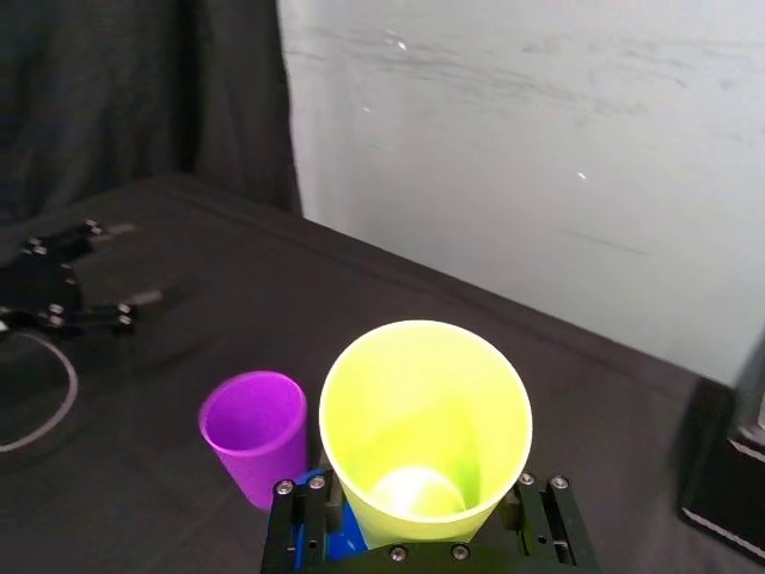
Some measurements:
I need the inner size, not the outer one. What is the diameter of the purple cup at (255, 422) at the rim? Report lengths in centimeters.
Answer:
5.7
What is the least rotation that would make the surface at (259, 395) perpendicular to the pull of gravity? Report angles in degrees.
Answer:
79
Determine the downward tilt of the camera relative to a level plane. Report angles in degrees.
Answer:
36
